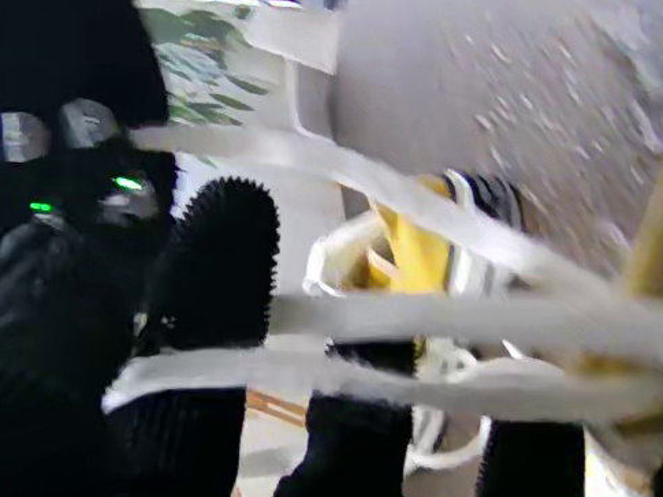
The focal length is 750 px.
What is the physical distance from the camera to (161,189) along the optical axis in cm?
16.9

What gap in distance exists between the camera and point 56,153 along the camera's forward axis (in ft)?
0.533

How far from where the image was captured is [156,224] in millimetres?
163

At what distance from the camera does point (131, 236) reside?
159mm

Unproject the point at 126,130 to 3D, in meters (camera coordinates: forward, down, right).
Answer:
(0.174, -0.028, -0.049)

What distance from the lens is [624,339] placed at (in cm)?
10.8

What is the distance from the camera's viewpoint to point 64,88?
0.169 meters

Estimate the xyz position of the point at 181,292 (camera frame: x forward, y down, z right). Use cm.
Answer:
(9.3, 0.6, -1.9)

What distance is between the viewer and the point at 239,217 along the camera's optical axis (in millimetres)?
99

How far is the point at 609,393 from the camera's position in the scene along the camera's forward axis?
0.110m

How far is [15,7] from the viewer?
0.165 m
